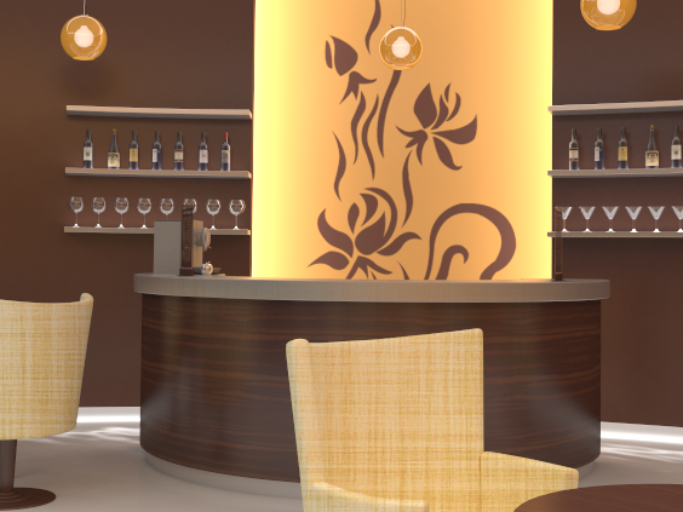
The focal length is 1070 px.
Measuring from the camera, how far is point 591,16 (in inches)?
231

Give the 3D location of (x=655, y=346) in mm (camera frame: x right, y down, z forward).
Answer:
(2139, 617, 7391)

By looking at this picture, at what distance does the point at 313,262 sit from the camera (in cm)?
869

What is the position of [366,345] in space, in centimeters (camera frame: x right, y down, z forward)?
(7, 25, 301)

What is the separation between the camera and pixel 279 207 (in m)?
8.74

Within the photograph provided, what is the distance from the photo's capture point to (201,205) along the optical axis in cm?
797

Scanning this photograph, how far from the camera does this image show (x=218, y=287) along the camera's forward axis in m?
5.55

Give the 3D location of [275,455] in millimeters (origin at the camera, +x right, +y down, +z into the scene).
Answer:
(-334, 1006, 5441)

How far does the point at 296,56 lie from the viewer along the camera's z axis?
343 inches

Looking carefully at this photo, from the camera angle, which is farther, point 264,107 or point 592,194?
point 264,107

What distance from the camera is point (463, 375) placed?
3.07 m

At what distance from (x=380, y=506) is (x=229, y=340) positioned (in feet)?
10.6

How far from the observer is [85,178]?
25.7 ft

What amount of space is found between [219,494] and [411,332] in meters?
1.29

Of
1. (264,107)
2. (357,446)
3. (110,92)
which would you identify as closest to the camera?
(357,446)

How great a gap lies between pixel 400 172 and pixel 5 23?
10.5ft

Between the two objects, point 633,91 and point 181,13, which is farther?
point 181,13

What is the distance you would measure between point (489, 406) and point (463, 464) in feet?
8.14

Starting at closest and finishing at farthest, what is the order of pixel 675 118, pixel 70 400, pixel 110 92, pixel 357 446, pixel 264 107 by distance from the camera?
pixel 357 446, pixel 70 400, pixel 675 118, pixel 110 92, pixel 264 107

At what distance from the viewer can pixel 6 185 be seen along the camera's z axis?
770 centimetres

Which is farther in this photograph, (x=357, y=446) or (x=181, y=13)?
(x=181, y=13)

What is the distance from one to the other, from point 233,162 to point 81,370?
297cm

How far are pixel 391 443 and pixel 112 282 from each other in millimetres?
5212
